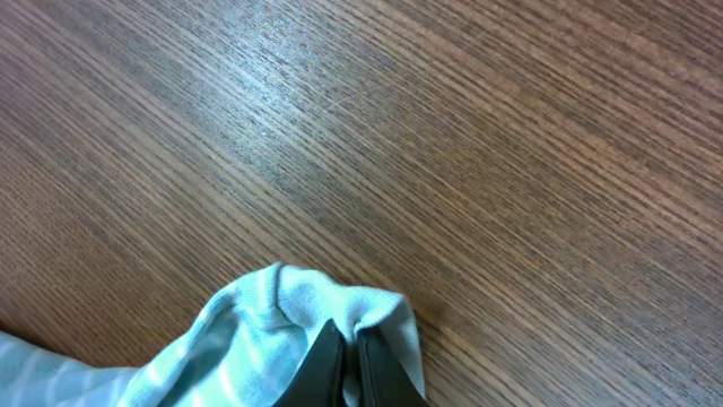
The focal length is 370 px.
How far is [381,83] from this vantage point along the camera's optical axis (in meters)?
0.109

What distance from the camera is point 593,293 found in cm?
9.6

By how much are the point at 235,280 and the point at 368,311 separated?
4.5 cm

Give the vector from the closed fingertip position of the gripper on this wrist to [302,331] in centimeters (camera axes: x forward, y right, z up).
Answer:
(1.4, -1.6, -0.4)

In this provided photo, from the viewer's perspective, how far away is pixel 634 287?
9.4cm

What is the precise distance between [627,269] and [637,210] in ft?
0.051

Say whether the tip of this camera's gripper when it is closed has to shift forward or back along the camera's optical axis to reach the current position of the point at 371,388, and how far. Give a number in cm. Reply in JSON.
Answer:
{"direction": "back", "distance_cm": 3.5}

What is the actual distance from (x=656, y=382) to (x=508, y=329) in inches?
1.45

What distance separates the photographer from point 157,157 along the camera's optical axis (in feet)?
0.408

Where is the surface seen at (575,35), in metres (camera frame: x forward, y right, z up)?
(0.098, 0.059, 0.045)

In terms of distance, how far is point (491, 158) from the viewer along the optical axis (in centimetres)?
10.2

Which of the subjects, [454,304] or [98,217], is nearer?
[454,304]

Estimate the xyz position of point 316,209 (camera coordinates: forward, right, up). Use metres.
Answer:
(0.112, -0.013, -0.002)

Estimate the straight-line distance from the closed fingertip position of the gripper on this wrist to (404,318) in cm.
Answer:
1.6

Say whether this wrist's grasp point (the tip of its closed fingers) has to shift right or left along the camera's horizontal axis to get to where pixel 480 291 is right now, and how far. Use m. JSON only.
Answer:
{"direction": "right", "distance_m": 0.034}

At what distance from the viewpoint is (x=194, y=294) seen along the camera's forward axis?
0.120 meters

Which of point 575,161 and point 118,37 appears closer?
point 575,161

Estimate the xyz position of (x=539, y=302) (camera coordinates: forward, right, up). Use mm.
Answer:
(98, 49, -27)

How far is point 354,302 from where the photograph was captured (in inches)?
3.99

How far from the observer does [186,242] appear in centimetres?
12.1

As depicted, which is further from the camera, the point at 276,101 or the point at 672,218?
the point at 276,101

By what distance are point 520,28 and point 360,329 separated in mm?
91

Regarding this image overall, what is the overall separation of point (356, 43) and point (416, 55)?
1.9 centimetres

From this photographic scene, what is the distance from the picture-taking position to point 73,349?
0.426ft

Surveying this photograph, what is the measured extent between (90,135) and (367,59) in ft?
0.338
